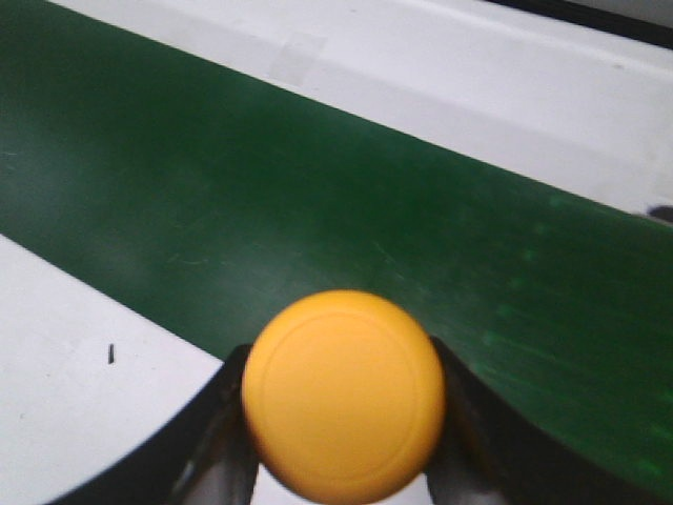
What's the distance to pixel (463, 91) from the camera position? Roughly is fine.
36 cm
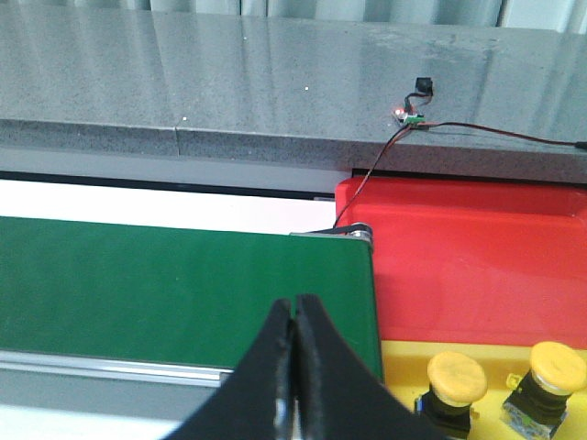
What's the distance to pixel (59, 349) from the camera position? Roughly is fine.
32 cm
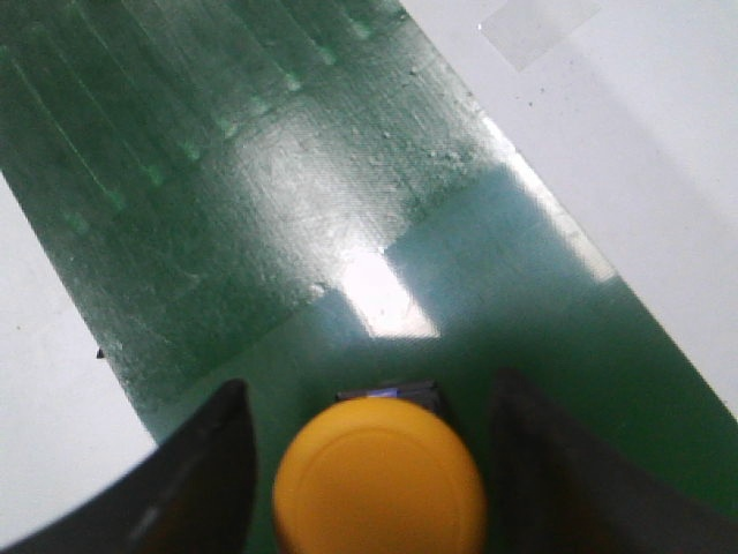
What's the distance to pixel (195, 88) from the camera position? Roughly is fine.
20 cm
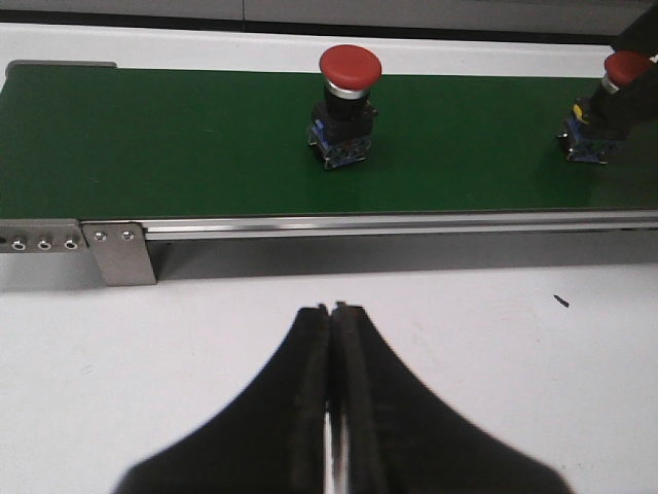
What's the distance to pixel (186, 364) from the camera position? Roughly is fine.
32 cm
